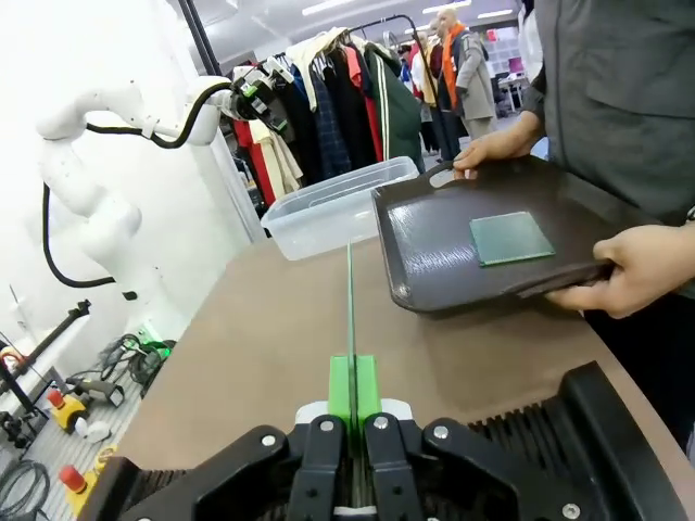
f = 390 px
Of the spot at column 290, row 202 and the spot at column 141, row 169, the one nearer the lens is the spot at column 290, row 202.
As far as I can tell, the spot at column 266, row 231 is 249.4 centimetres from the camera.
The distance from the camera to the spot at column 298, row 391 is 42.2 centimetres.
The nearer to the camera, of the spot at column 629, row 118 and the spot at column 394, row 162, is the spot at column 629, row 118.
From where the picture was taken, the spot at column 416, row 372 is about 38.6 centimetres away.
The spot at column 298, row 391 and the spot at column 141, row 169 sit about 184.6 centimetres from each other.
